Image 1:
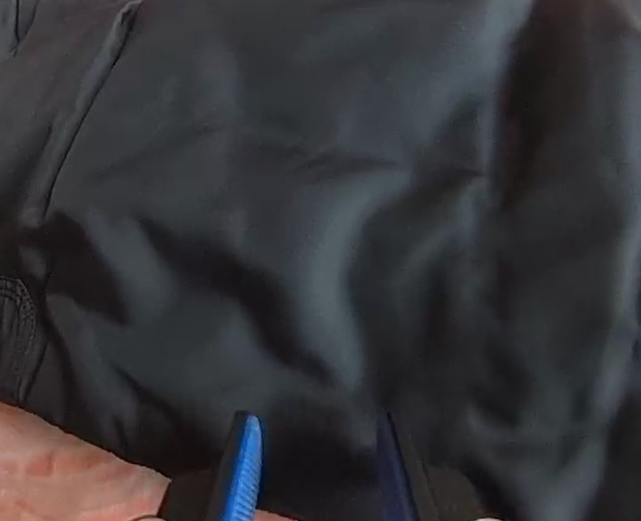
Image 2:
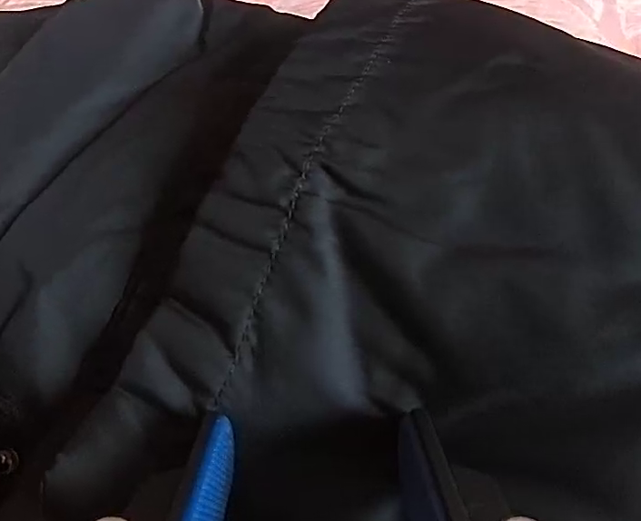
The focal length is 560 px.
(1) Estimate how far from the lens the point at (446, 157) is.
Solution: 13.7 cm
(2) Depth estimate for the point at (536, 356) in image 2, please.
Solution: 11.3 cm
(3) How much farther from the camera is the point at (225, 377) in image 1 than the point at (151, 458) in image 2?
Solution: 3.2 cm
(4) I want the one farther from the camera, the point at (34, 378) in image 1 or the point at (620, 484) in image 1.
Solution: The point at (34, 378) in image 1
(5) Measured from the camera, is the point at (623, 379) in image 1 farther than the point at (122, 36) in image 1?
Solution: No
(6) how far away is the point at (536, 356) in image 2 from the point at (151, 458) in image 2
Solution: 8.8 cm
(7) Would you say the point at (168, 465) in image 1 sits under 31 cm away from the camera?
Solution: Yes
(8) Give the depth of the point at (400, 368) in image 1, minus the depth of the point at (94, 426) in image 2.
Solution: 2.0 cm
